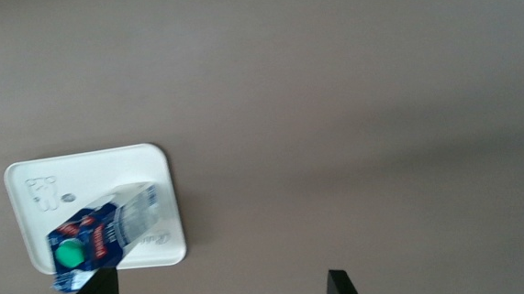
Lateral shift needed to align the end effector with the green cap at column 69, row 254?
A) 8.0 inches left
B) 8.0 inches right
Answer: A)
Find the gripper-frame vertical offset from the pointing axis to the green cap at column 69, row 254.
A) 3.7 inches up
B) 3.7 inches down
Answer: B)
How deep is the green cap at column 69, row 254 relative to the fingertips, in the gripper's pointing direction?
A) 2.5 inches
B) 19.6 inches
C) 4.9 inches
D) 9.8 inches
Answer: D)
